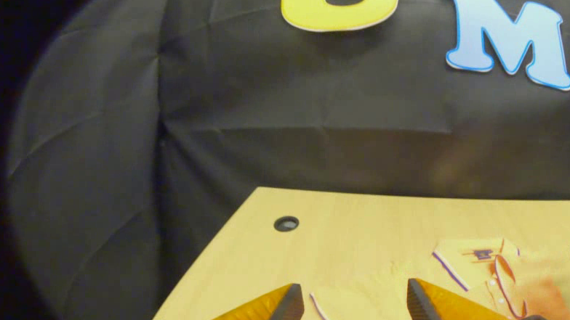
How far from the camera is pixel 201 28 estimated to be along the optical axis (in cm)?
64.5

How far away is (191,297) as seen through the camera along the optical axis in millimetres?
332

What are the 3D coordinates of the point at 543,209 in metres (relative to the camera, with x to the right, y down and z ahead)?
(0.663, 0.135, 0.306)

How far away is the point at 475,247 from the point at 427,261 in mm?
108

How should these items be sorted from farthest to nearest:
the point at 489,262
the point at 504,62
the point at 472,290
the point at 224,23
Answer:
the point at 224,23
the point at 504,62
the point at 489,262
the point at 472,290

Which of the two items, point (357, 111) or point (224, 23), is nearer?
point (357, 111)

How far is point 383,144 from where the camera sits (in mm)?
520

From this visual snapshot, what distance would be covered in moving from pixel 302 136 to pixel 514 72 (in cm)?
59.9

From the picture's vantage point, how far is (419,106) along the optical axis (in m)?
0.464

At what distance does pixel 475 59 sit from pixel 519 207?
0.459 metres

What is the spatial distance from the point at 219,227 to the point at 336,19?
0.864 metres

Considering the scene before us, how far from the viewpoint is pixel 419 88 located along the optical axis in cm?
45.4

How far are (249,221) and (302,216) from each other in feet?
0.423

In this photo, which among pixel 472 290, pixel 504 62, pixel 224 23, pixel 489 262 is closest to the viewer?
pixel 472 290

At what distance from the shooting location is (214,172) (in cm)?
75.9

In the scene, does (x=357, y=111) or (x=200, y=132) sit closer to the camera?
(x=357, y=111)

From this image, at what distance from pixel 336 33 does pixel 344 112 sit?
0.243 metres

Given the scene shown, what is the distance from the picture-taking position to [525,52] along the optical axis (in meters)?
0.286

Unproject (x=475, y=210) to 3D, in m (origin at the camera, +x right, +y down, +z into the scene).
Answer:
(0.444, 0.131, 0.400)

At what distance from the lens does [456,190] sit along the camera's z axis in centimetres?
46.8

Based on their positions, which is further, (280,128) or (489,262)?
(280,128)

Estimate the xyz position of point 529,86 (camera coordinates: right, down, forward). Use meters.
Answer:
(0.579, -0.246, 0.308)

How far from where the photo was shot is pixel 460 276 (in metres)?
0.253
